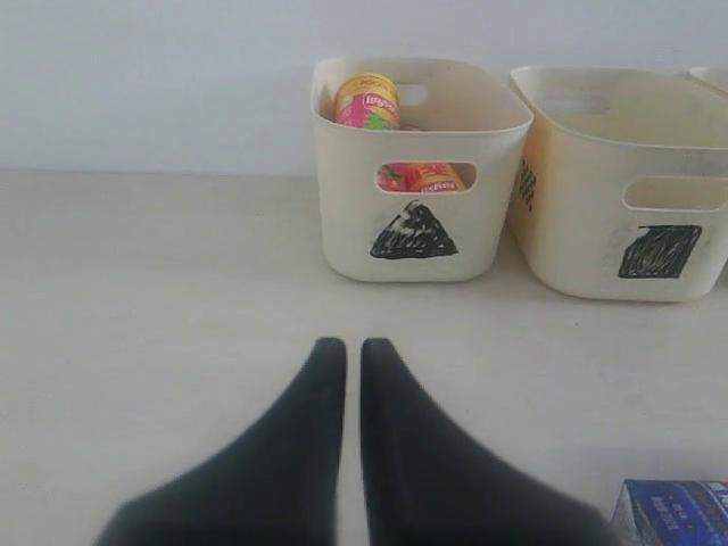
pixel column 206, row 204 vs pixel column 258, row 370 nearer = pixel column 258, row 370
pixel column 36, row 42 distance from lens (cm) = 59.7
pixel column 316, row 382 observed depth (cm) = 9.3
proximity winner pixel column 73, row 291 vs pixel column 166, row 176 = pixel column 73, row 291
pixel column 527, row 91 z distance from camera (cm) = 60.5
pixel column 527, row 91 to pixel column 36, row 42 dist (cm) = 52.3
